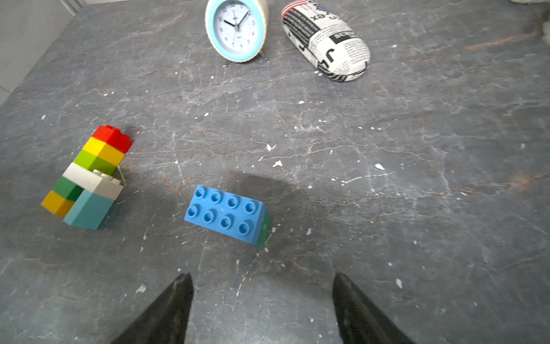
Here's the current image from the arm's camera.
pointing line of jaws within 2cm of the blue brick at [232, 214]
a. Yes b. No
b. No
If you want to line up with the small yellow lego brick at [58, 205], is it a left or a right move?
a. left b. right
a. left
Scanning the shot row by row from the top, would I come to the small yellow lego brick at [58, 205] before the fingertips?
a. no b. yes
b. yes
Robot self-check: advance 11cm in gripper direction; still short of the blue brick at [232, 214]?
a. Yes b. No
b. No
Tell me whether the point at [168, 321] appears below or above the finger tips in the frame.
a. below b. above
a. below
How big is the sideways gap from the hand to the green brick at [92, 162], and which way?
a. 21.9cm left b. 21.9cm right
a. 21.9cm left
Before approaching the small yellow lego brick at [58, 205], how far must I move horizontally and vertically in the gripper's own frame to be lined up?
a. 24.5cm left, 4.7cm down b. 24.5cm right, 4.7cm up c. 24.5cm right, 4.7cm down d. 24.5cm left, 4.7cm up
a. 24.5cm left, 4.7cm down
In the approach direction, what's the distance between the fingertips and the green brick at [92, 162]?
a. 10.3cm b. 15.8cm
b. 15.8cm
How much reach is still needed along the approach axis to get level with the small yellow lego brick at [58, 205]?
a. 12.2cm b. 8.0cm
a. 12.2cm
